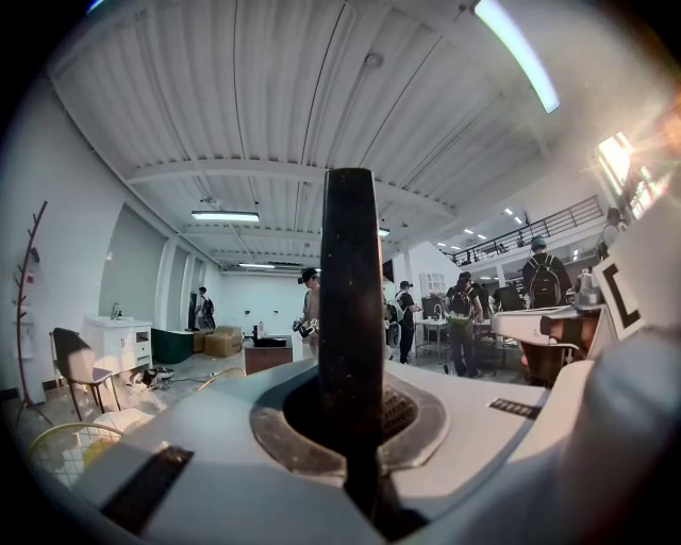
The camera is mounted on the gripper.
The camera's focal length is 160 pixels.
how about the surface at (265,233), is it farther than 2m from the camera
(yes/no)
Yes.
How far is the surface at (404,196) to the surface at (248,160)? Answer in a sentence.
Measured point to point, the surface at (404,196) and the surface at (248,160) are 2.29m apart.
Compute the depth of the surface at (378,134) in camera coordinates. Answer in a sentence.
The distance between the lens and the surface at (378,134) is 1.45m.
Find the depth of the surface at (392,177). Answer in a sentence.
The picture puts the surface at (392,177) at a depth of 2.07m.
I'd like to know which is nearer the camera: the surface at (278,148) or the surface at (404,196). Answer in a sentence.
Of the surface at (404,196) and the surface at (278,148), the one nearer the lens is the surface at (278,148).
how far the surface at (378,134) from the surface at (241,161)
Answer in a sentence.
A string stretched from the surface at (378,134) to the surface at (241,161) would measure 1.71m.
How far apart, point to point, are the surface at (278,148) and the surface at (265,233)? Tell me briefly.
Straight-line distance, the surface at (278,148) to the surface at (265,233): 2.12m.
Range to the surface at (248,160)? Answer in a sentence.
The picture puts the surface at (248,160) at a depth of 1.63m.
